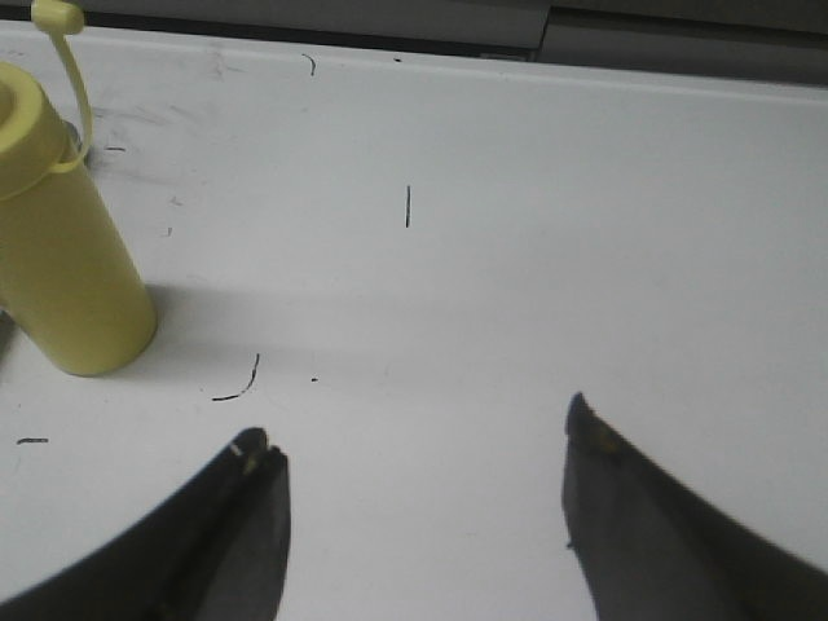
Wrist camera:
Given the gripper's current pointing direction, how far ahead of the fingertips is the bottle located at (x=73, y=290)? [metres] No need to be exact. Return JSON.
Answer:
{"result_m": 0.18}
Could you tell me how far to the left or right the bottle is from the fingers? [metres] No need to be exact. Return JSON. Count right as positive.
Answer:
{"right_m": -0.16}
